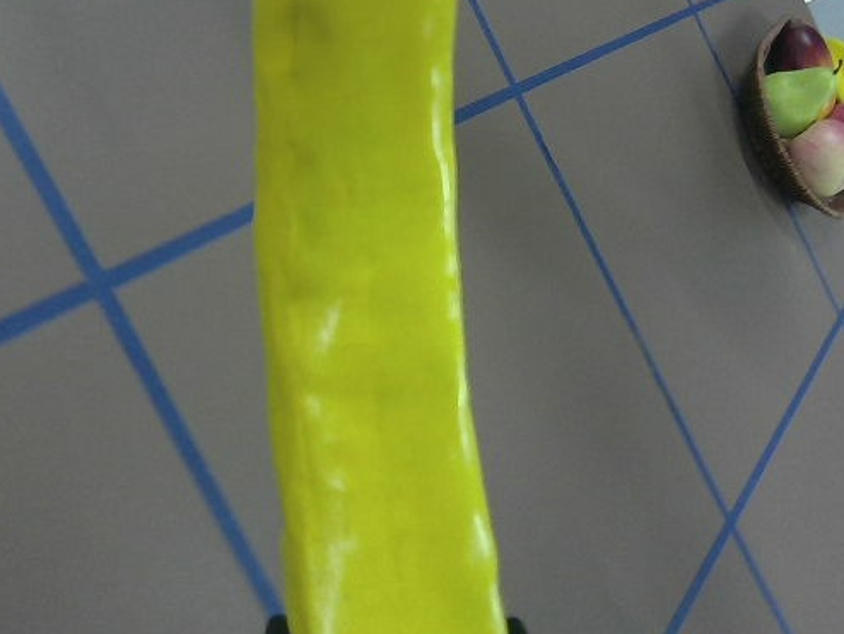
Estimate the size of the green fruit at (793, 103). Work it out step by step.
True span: about 7.2 cm
Opposite edges: (767, 107), (833, 98)
Span in the image = sqrt((833 - 767)^2 + (107 - 98)^2) = 67 px
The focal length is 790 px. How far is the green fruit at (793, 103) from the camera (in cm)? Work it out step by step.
Depth = focal length * true span / span in the image = 790 * 7.2 / 67 = 84.9 cm
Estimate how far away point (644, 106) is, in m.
0.770
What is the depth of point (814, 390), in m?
0.824
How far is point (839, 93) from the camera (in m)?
0.980
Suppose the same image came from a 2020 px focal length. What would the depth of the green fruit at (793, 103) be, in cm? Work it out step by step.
Depth = focal length * true span / span in the image = 2020 * 7.2 / 67 = 217.1 cm
